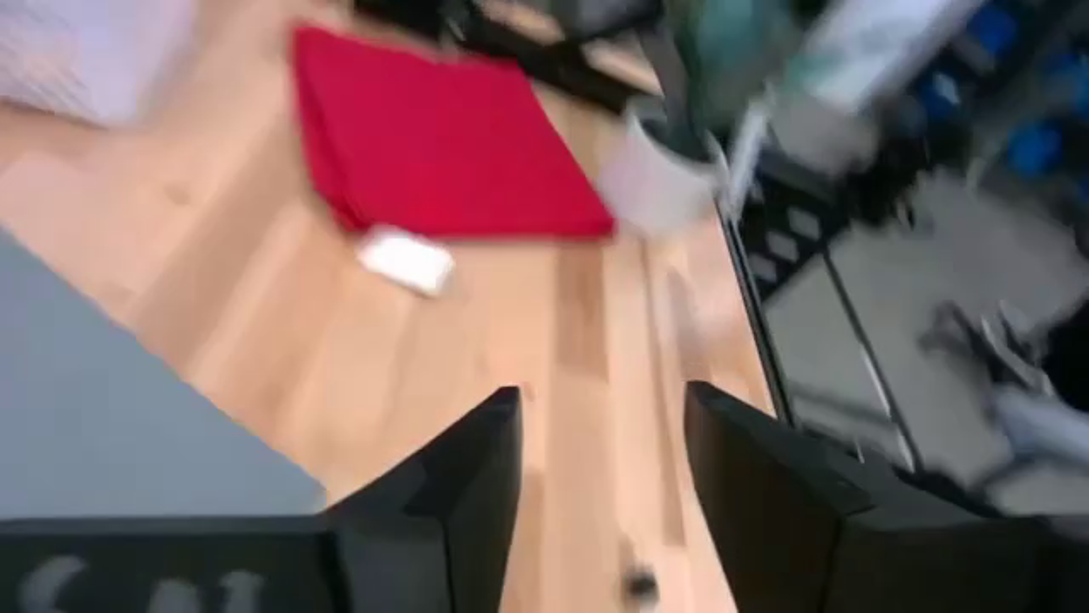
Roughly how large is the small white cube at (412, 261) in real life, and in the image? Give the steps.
Actual span ≈ 5.8 cm
Opposite edges: (364, 240), (449, 278)
Span in pixels = √((449 - 364)² + (278 - 240)²) = 93 px
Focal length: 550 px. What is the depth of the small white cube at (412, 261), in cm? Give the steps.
Distance = focal length × actual span / span in pixels = 550 × 5.8 / 93 = 34.3 cm
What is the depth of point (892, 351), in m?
2.322
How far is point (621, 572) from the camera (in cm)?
28.3
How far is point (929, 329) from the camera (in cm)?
260.8
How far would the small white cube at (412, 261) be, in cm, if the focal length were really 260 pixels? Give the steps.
Distance = focal length × actual span / span in pixels = 260 × 5.8 / 93 = 16.2 cm
